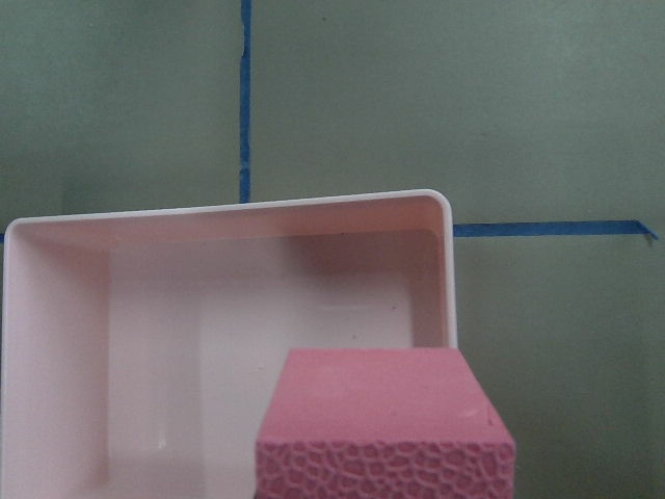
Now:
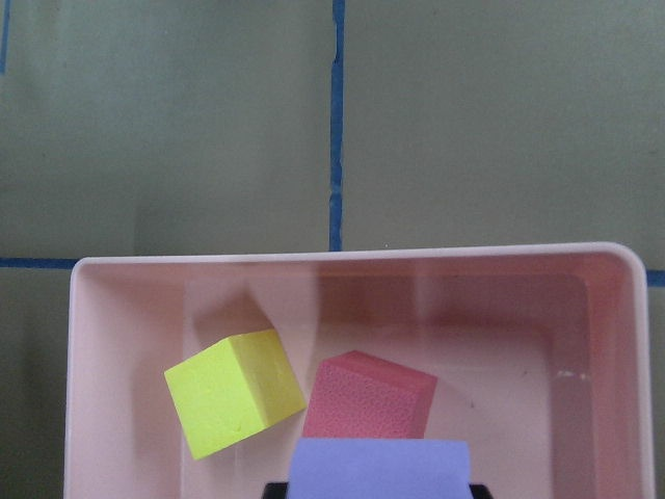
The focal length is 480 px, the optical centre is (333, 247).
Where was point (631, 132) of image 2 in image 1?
[469, 119]
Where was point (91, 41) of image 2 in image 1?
[17, 29]
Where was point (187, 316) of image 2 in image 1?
[113, 279]
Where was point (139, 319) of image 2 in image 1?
[68, 279]
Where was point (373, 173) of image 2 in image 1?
[275, 151]
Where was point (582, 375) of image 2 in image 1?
[434, 307]
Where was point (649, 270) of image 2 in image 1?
[481, 223]
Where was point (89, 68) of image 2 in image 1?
[15, 54]
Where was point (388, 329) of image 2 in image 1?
[287, 279]
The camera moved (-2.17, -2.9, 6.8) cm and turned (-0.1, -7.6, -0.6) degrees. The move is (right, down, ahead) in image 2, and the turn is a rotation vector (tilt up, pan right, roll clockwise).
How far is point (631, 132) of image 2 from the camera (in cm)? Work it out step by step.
Same point in image 1: (469, 119)
Lens distortion: small
Corrected for the turn = (469, 119) rotated by (0.1, 7.6, 0.6) degrees = (542, 114)
Parallax in x = 542 - 631 = -89 px
Pixels from centre = 542 - 333 = 209 px
Depth = (focal length * move right - pixels from centre * move ahead) / parallax = (480 * (-2.17) - 209 * 6.8) / (-89) = (-1041.6 - 1421.2) / (-89) = -2462.8 / (-89) = 27.7 cm
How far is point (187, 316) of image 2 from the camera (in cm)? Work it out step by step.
Same point in image 1: (113, 279)
Lens distortion: small
Corrected for the turn = (113, 279) rotated by (0.1, 7.6, 0.6) degrees = (186, 275)
Parallax in y = 275 - 316 = -41 px
Pixels from centre = 275 - 247 = 28 px
Depth = (focal length * move down - pixels from centre * move ahead) / parallax = (480 * (-2.9) - 28 * 6.8) / (-41) = (-1392 - 190.4) / (-41) = -1582.4 / (-41) = 38.6 cm
